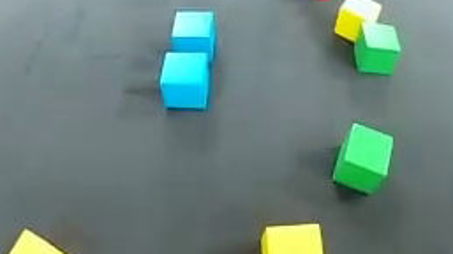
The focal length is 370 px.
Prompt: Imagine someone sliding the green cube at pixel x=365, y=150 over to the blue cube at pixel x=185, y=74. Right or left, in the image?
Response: left

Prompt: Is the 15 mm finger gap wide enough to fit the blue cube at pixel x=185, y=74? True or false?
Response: false

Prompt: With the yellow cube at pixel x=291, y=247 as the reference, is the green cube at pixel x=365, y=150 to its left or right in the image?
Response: right

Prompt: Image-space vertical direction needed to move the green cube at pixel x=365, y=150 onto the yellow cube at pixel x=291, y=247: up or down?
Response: down

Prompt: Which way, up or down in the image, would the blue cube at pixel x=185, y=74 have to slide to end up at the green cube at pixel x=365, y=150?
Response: down

